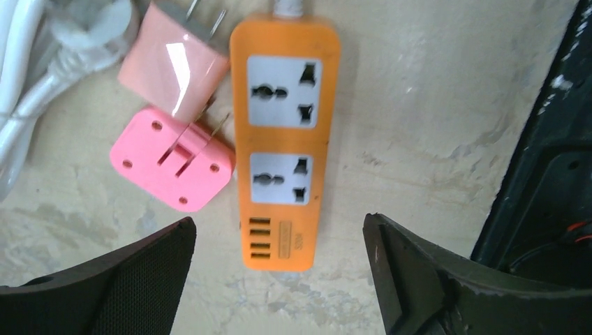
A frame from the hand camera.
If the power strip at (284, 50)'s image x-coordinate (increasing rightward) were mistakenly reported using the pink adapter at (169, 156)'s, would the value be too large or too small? Too small.
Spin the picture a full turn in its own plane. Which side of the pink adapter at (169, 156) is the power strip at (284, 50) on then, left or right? Right.
